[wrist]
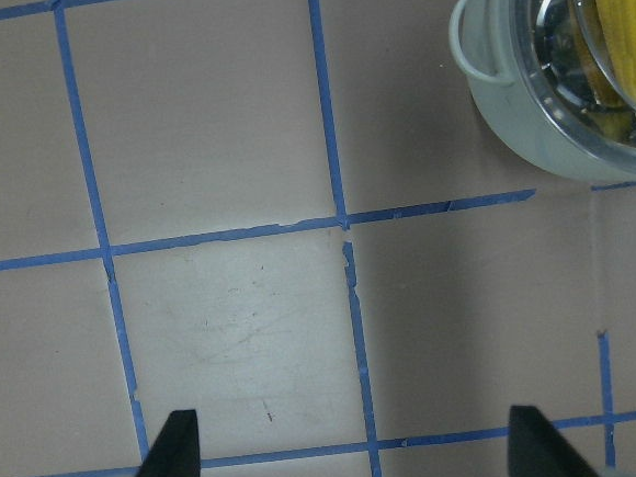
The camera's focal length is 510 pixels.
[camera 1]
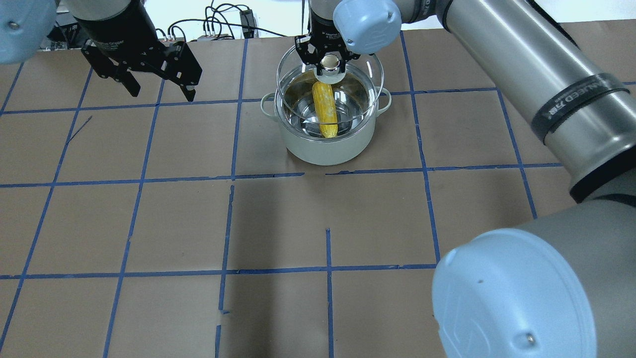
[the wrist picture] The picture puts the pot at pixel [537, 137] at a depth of 386 millimetres.
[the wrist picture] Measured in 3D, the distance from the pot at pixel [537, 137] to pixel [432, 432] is 308 millimetres.
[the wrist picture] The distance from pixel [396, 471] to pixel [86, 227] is 397 millimetres.
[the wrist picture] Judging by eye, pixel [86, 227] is 498 millimetres from the camera.
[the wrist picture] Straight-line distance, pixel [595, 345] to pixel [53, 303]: 538 millimetres.
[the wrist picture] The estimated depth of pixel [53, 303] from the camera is 511 millimetres.
